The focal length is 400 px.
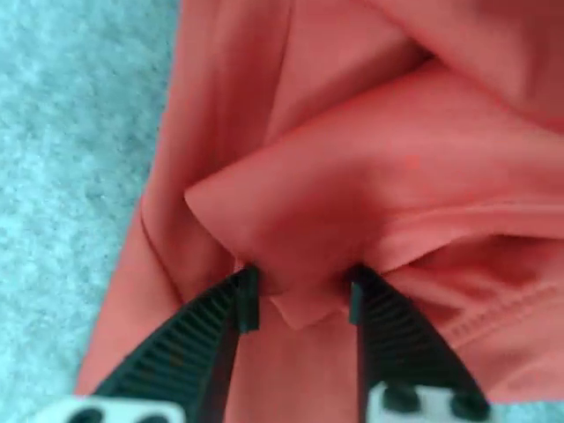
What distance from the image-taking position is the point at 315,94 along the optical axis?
11.5cm

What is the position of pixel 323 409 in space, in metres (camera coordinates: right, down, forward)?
(0.015, 0.068, 0.137)

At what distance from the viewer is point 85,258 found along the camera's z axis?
0.465 ft

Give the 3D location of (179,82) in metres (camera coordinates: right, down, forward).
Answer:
(-0.030, -0.039, 0.119)

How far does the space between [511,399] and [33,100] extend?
18.2 cm

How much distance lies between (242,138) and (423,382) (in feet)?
0.281

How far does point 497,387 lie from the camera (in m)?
0.120

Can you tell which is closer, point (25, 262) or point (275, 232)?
point (275, 232)

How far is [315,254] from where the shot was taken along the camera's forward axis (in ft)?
0.403

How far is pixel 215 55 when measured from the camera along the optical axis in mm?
117

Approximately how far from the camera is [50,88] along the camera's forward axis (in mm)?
132

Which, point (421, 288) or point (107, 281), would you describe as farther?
point (107, 281)

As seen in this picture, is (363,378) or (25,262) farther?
(25,262)

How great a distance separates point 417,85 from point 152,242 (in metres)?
0.089

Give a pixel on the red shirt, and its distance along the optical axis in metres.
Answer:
(370, 159), 0.101 metres

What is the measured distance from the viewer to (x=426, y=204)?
0.356ft

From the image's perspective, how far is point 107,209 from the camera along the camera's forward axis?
0.138 meters

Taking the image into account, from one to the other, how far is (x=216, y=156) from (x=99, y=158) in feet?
0.134
